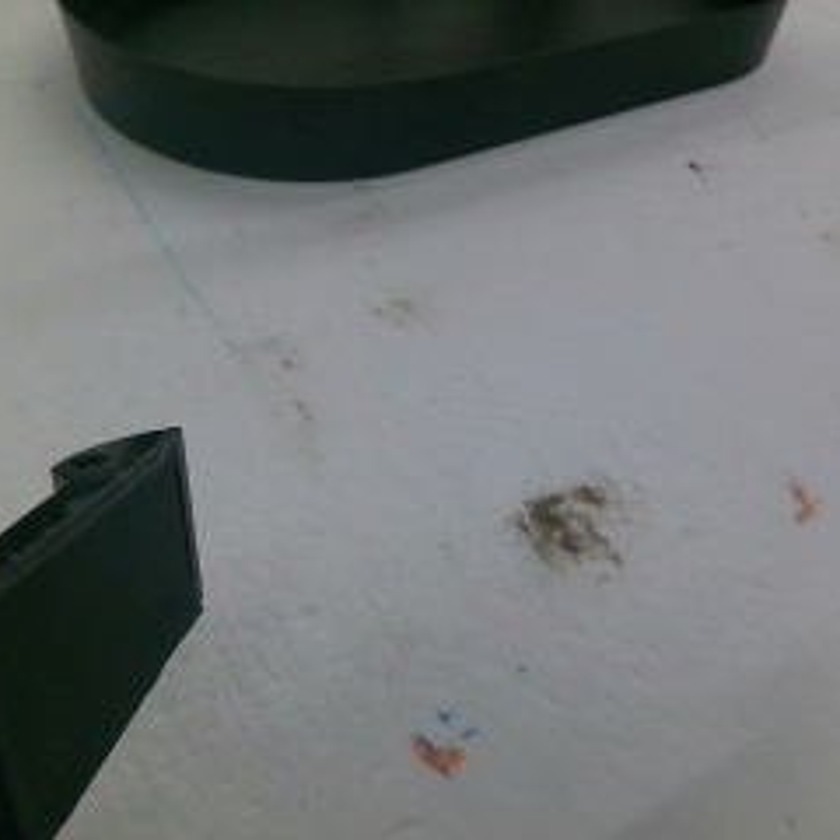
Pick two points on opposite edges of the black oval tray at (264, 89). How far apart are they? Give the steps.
Physical size ≈ 20.5 cm
Opposite edges: (89, 91), (684, 91)
Size in the image = 684 − 89 = 595 px
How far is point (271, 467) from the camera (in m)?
0.157
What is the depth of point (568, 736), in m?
0.130
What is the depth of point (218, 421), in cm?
16.3
